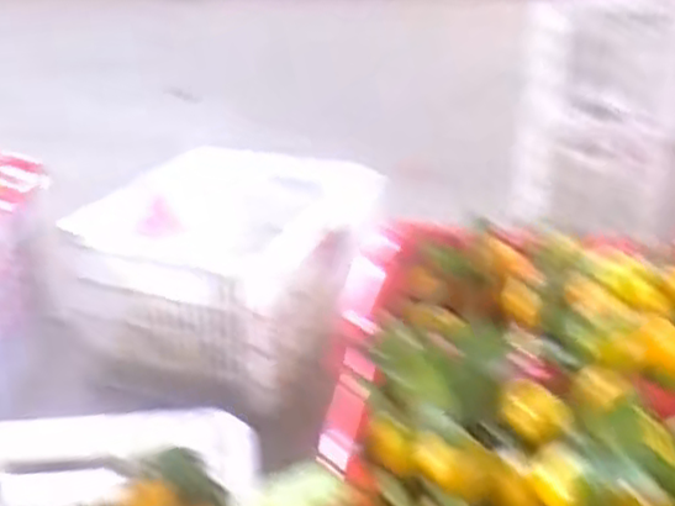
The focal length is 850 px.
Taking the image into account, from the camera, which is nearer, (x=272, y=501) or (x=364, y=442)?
(x=272, y=501)

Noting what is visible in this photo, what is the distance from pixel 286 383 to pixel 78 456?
0.53 meters

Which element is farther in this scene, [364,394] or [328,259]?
[328,259]

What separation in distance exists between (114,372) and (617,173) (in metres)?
1.31

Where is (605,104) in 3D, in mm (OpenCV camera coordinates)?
(641, -356, 2060)

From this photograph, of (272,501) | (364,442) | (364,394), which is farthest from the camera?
(364,394)

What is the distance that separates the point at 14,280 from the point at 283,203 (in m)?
0.54

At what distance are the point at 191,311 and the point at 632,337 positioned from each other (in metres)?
0.70

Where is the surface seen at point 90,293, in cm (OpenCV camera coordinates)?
(-40.3, 6.5, 136.6)

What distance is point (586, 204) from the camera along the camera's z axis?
2136mm

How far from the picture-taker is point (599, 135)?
6.802ft

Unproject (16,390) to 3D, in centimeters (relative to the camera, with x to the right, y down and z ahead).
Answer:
(-55.3, 23.7, 143.6)

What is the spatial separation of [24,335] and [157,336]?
24.0 cm

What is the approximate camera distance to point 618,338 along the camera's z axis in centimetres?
85.2

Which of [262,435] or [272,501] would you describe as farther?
[262,435]

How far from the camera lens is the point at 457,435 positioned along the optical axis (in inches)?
28.81

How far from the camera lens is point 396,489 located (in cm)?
75.0

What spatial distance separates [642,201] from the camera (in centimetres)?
209.0

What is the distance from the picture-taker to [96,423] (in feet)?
2.63

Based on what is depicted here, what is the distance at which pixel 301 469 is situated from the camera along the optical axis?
26.34 inches

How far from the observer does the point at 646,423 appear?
0.67m

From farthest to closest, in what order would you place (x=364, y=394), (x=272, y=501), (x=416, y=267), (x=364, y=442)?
(x=416, y=267) > (x=364, y=394) > (x=364, y=442) > (x=272, y=501)

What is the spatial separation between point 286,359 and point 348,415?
1.652ft
